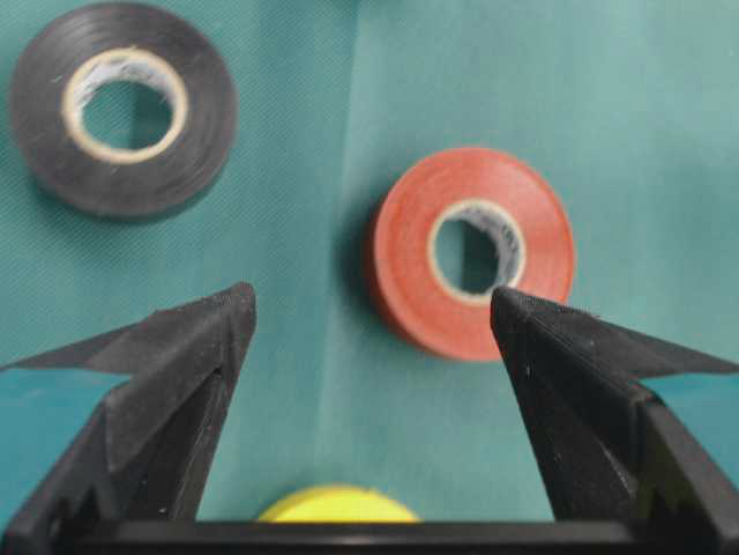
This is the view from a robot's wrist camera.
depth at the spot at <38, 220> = 9.3in
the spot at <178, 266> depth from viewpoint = 9.7in
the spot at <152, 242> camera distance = 9.7in
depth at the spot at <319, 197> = 10.3in
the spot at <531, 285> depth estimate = 10.2in
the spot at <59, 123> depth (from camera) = 8.9in
